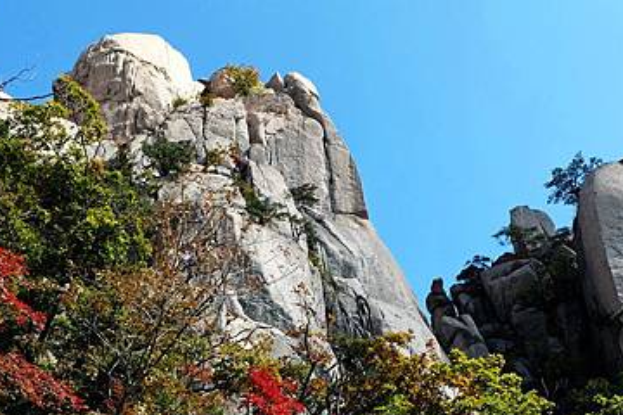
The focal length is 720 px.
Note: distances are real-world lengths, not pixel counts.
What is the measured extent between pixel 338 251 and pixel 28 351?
50.8 feet

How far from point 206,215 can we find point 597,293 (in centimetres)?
1994

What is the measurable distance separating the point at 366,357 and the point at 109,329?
21.7ft

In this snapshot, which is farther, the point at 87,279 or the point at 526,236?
the point at 526,236

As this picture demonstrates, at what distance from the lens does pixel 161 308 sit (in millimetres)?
11410

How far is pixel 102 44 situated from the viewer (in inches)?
1504

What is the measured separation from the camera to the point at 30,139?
57.7 feet

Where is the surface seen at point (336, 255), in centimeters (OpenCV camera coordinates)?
(97, 184, 2761)

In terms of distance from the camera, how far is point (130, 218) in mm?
18220

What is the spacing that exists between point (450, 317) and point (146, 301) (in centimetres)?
2510

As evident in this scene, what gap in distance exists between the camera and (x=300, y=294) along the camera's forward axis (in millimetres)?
22051

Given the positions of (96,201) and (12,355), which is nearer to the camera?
(12,355)

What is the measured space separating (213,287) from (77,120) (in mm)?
19957

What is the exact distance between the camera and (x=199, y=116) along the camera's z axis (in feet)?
107

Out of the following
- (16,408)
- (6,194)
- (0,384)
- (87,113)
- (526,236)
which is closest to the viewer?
(0,384)

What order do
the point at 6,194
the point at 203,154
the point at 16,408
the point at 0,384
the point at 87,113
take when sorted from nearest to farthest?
the point at 0,384 → the point at 16,408 → the point at 6,194 → the point at 87,113 → the point at 203,154

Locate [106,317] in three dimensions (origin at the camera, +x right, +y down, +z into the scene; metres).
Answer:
(-3.79, 2.05, 13.50)

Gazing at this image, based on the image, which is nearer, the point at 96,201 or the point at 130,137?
the point at 96,201

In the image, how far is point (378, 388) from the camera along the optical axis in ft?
52.6

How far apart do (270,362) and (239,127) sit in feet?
61.0

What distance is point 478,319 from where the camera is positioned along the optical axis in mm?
36177

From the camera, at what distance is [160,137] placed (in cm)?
2811

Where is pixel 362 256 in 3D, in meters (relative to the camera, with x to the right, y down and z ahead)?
(2.04, 1.97, 28.55)
